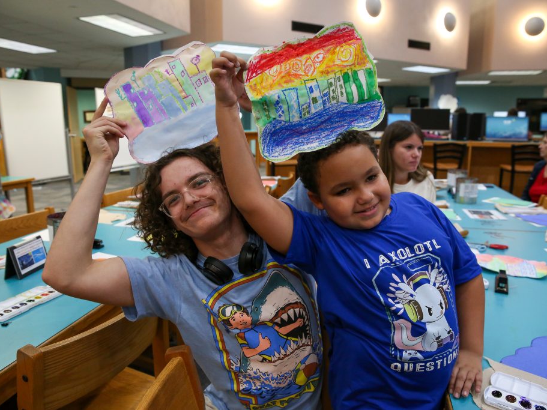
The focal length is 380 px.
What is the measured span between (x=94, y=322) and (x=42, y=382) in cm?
54

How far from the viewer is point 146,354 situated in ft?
8.18

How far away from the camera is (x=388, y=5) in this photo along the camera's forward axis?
7.79 metres

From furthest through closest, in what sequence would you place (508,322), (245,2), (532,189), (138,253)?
1. (245,2)
2. (532,189)
3. (138,253)
4. (508,322)

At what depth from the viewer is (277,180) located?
13.1ft

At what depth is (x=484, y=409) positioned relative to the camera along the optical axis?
899mm

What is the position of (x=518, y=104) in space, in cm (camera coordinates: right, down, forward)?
(901, -369, 1401)

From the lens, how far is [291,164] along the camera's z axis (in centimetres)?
714

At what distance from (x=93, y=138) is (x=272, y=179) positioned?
3.12 m

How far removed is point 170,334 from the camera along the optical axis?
267cm

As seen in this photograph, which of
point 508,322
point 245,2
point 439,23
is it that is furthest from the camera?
point 439,23

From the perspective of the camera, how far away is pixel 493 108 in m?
15.0

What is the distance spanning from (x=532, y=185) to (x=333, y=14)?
488cm

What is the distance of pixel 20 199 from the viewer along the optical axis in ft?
26.4

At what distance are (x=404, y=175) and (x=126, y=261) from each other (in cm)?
209

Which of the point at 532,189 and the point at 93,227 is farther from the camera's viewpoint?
the point at 532,189

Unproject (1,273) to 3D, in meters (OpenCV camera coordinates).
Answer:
(-1.25, 0.31, 1.74)

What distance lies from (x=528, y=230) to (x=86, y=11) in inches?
197

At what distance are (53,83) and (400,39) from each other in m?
6.90

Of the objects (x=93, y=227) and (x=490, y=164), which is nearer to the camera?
(x=93, y=227)

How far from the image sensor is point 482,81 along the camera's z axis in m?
11.8

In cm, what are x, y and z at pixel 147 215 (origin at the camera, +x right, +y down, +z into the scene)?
(-39, 3, 118)
